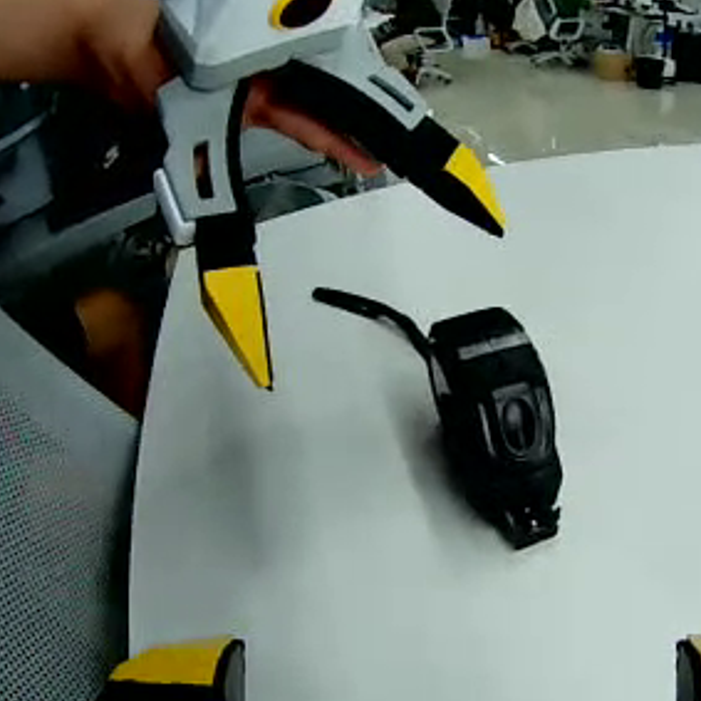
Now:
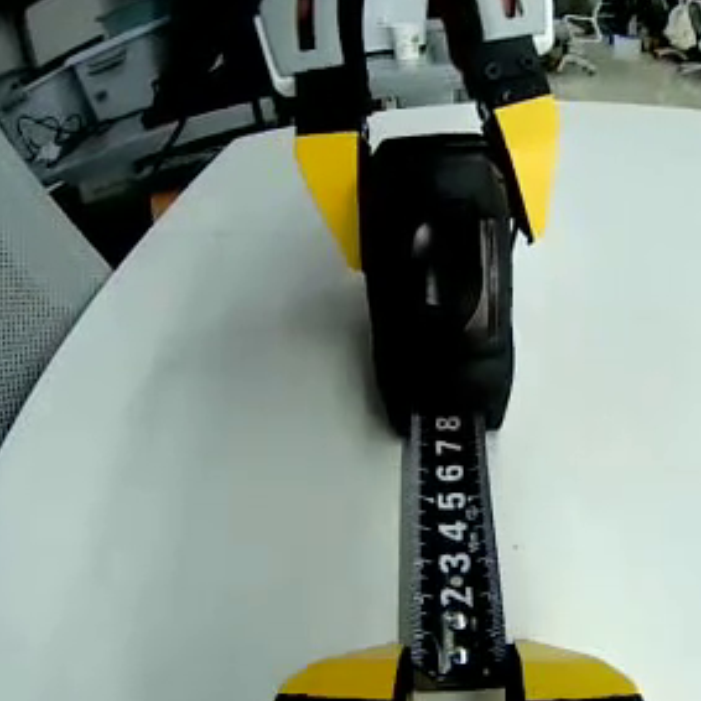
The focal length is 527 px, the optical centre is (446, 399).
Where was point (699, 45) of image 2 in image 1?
[549, 34]
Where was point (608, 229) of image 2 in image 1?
[558, 309]
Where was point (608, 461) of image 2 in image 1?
[619, 501]
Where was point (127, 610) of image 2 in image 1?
[340, 700]
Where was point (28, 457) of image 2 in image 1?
[161, 611]
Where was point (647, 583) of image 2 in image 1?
[666, 570]
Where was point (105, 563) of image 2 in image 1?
[300, 674]
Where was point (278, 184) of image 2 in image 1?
hidden
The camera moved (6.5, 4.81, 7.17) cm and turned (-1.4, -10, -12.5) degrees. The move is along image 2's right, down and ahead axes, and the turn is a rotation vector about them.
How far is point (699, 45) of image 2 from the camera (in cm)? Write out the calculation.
Match in image 1: (549, 34)
Lens distortion: too large to triangulate
Estimated depth ~ 366.9 cm
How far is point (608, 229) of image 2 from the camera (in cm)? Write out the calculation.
Match in image 1: (558, 309)
Lens distortion: too large to triangulate
Estimated depth ~ 27.6 cm
